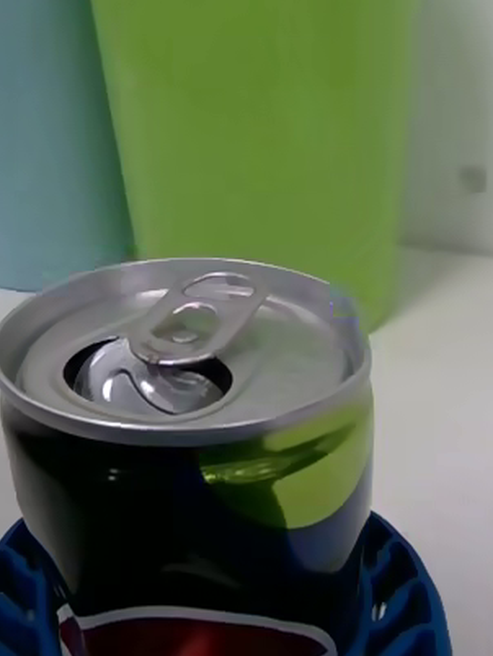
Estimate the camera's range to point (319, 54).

0.26 m

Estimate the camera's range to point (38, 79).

0.34 m

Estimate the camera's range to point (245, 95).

0.26 m

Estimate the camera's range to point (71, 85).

0.35 m

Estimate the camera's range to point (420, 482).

0.26 m

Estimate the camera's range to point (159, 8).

0.25 m

